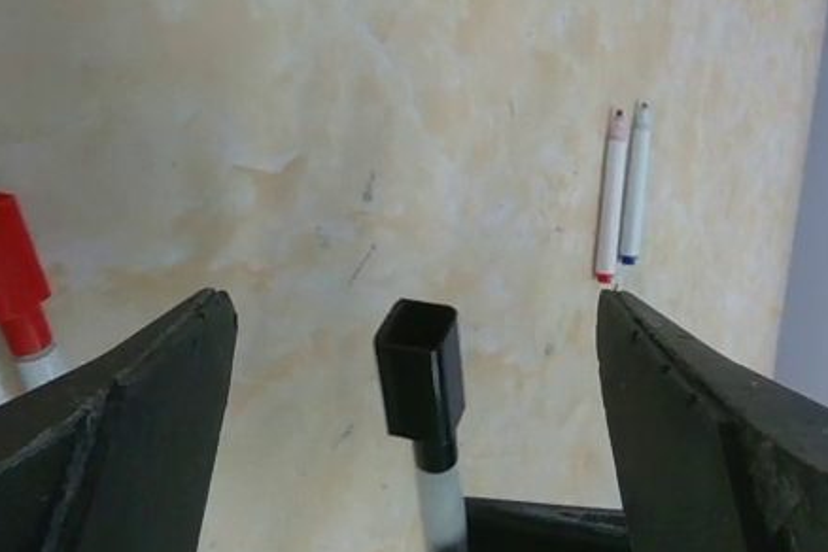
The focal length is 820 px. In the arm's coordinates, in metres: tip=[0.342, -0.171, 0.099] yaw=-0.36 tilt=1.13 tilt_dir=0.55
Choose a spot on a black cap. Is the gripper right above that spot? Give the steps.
Black cap: at (418, 335)
Where the gripper would land: (412, 310)
Gap right in the image ~ -0.007 m
Gap up in the image ~ -0.002 m
Image right, in the arm's axes = (cos(yaw), sin(yaw)) = (cos(-0.36), sin(-0.36)) = (0.936, -0.352)
Image up, in the arm's axes = (-sin(yaw), cos(yaw)) = (0.352, 0.936)
Move = gap right * image right + gap up * image up = -0.007 * (0.936, -0.352) + (-0.002) * (0.352, 0.936) = (-0.007, 0.001) m
Goal = tip + move = (0.342, -0.171) + (-0.007, 0.001) = (0.335, -0.170) m
Distance to move = sqrt((-0.007)**2 + 0.001**2) = 0.007 m
Lined up (within 0.02 m)? 0.007 < 0.02, so yes
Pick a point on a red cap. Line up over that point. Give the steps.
Red cap: at (12, 280)
Where the gripper would land: (412, 310)
Gap right in the image ~ -0.037 m
Gap up in the image ~ 0.002 m
Image right, in the arm's axes = (cos(yaw), sin(yaw)) = (cos(-0.36), sin(-0.36)) = (0.936, -0.352)
Image up, in the arm's axes = (-sin(yaw), cos(yaw)) = (0.352, 0.936)
Move = gap right * image right + gap up * image up = -0.037 * (0.936, -0.352) + 0.002 * (0.352, 0.936) = (-0.034, 0.015) m
Goal = tip + move = (0.342, -0.171) + (-0.034, 0.015) = (0.308, -0.156) m
Distance to move = sqrt((-0.034)**2 + 0.015**2) = 0.037 m
Already lined up (within 0.02 m)? 0.037 >= 0.02, so no
